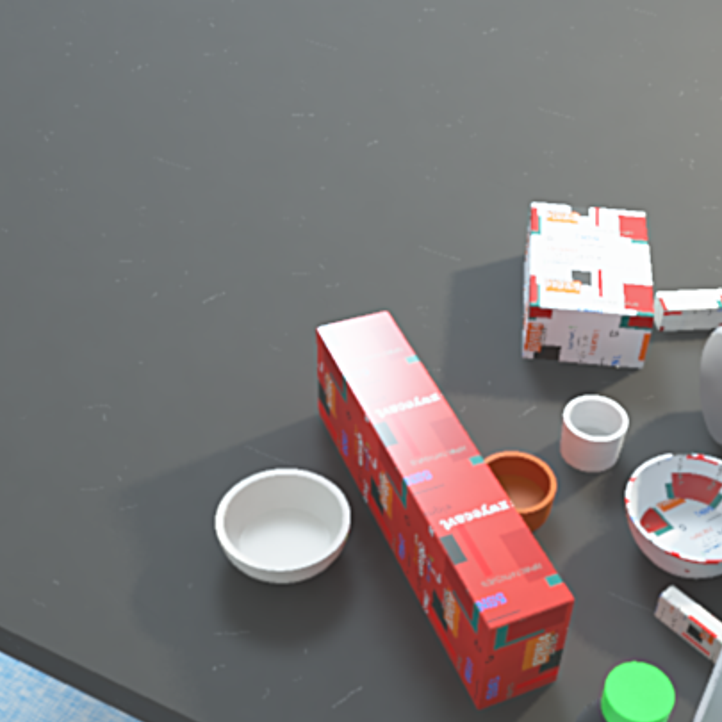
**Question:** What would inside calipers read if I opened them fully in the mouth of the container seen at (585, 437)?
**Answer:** ~3.8 centimeters

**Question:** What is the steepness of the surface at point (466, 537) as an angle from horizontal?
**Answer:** ~0°

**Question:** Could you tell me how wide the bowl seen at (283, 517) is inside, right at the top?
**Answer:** ~7.3 centimeters

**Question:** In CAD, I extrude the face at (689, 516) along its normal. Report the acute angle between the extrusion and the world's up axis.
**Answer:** ~0°

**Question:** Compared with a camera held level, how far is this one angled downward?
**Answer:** ~42°

